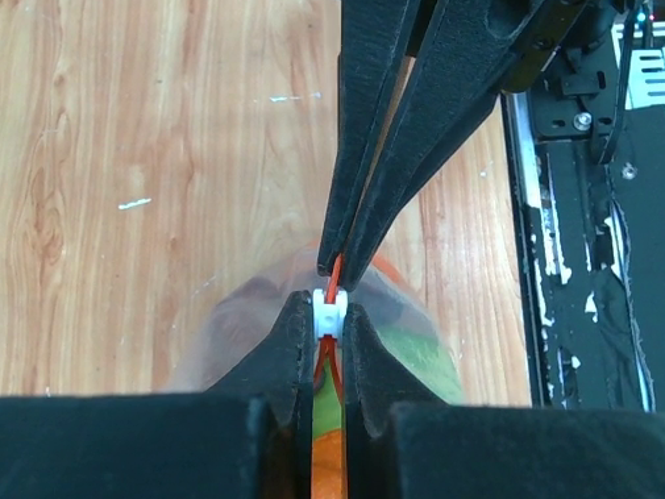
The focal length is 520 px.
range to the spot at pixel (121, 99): 42.8 centimetres.
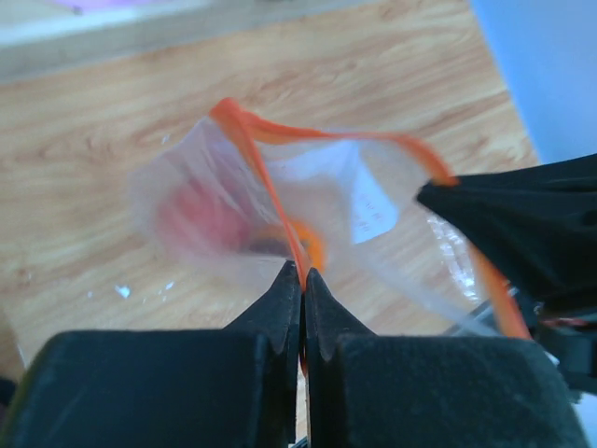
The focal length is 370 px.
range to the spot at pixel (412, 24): 52.5 centimetres.
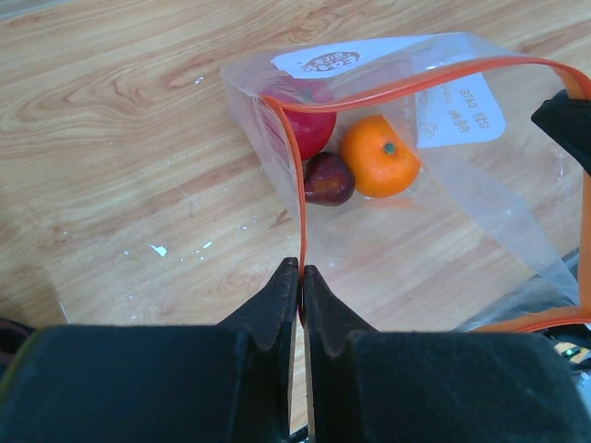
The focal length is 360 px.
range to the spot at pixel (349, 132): 34.1 centimetres.
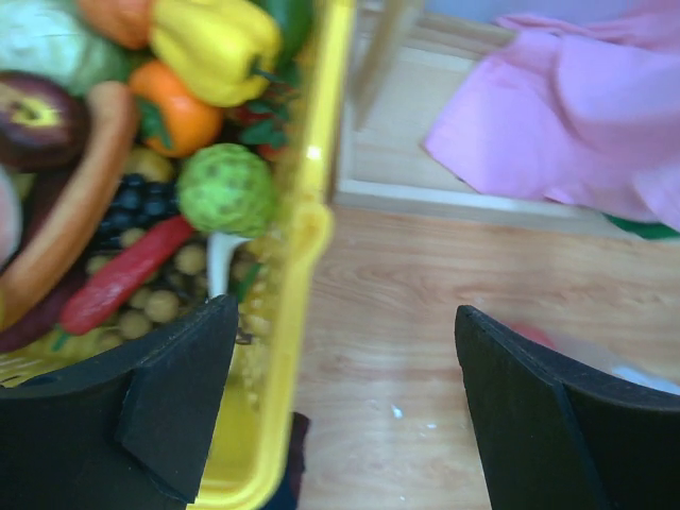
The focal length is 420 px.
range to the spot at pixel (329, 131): 23.6 centimetres.
